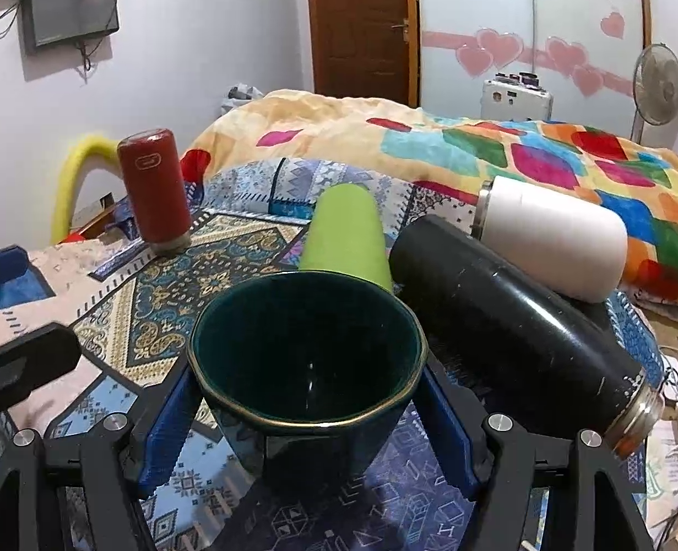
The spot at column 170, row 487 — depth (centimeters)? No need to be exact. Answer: approximately 13 cm
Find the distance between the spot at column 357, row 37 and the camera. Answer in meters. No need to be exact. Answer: approximately 2.14 m
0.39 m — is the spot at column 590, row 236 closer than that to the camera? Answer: yep
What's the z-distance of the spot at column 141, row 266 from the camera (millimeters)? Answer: approximately 300 mm
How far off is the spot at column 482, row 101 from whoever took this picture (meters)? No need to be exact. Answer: approximately 1.41 m
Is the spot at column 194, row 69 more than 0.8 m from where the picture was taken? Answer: yep
